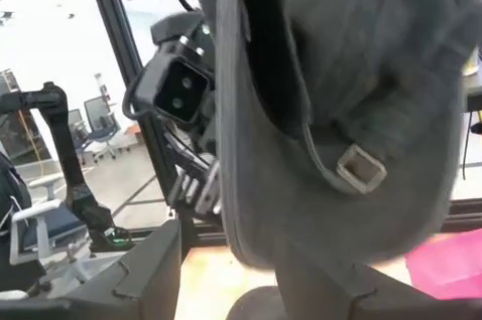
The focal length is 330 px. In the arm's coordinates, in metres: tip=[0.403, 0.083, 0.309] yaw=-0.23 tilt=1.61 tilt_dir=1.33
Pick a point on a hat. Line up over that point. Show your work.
Hat: pixel (333, 116)
Where the gripper would land: below the picture
Error right in the picture ≈ 0.071 m
Error up in the picture ≈ 0.091 m
Picture right, in the arm's axes = (cos(yaw), sin(yaw)) = (cos(-0.23), sin(-0.23)) = (0.974, -0.228)
Picture up, in the arm's axes = (-sin(yaw), cos(yaw)) = (0.228, 0.974)
Move = error right · picture right + error up · picture up = 0.071 · (0.974, -0.228) + 0.091 · (0.228, 0.974) = (0.090, 0.072) m
Target = tip + move = (0.403, 0.083) + (0.090, 0.072) = (0.493, 0.155) m
Length of the move = √(0.090² + 0.072²) = 0.115 m
Lined up before moving (within 0.02 m)? 0.115 ≥ 0.02, so no
